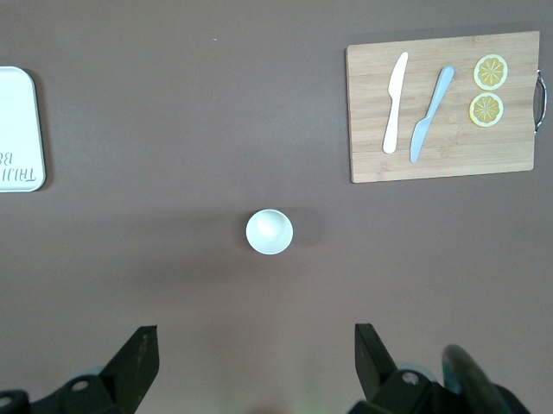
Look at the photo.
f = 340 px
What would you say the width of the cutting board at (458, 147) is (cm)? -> 32.6 cm
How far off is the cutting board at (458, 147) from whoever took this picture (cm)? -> 59.8 cm
